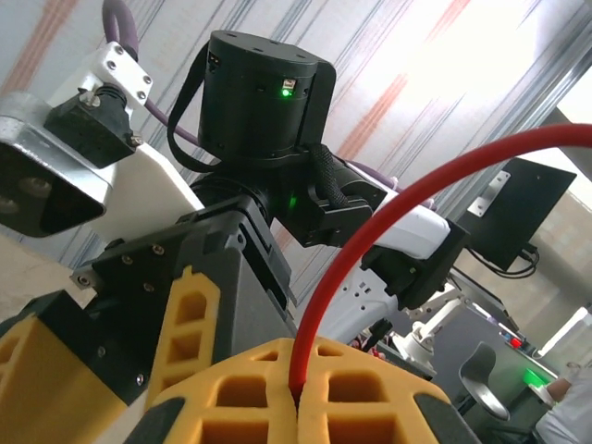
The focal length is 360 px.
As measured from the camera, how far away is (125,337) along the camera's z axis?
168mm

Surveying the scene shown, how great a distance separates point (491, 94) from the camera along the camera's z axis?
71.3 cm

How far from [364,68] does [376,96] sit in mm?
55

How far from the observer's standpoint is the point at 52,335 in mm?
137

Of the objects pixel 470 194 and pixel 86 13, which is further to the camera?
pixel 470 194

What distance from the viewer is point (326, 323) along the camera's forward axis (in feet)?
1.479

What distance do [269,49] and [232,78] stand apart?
0.082 feet

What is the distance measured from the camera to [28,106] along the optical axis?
0.357 ft

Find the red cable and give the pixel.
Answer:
[407, 196]

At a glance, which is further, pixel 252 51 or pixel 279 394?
pixel 252 51

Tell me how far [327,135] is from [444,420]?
663 millimetres

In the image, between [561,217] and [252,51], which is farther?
[561,217]

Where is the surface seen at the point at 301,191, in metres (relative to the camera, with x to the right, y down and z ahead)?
(0.006, -0.019, 0.235)

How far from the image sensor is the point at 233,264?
111 millimetres

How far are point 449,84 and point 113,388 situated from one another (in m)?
0.740

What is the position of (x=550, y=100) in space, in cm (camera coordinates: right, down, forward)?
(52.4, -24.2, 72.2)

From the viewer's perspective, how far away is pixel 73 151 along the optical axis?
0.387ft

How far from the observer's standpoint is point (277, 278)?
0.143 meters
